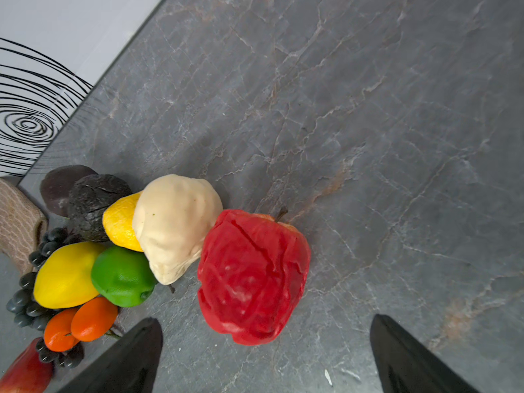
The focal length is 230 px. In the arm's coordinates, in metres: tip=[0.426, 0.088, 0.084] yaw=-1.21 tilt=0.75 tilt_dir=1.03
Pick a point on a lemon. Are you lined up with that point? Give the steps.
Lemon: pixel (65, 274)
Going straight down, the gripper lands at: (294, 301)
Gap right in the picture ≈ -0.242 m
Gap up in the picture ≈ -0.008 m (measured in the arm's xy plane; from this camera angle, the point appears above the landing spot)
Picture right, in the arm's axes = (cos(yaw), sin(yaw)) = (cos(-1.21), sin(-1.21)) = (0.353, -0.936)
Picture up, in the arm's axes = (-sin(yaw), cos(yaw)) = (0.936, 0.353)
Move = gap right * picture right + gap up * picture up = -0.242 * (0.353, -0.936) + (-0.008) * (0.936, 0.353) = (-0.093, 0.224) m
Goal = tip + move = (0.426, 0.088) + (-0.093, 0.224) = (0.333, 0.312) m
Distance to move = sqrt((-0.093)^2 + 0.224^2) = 0.243 m
Lined up (within 0.02 m)? 0.243 >= 0.02, so no
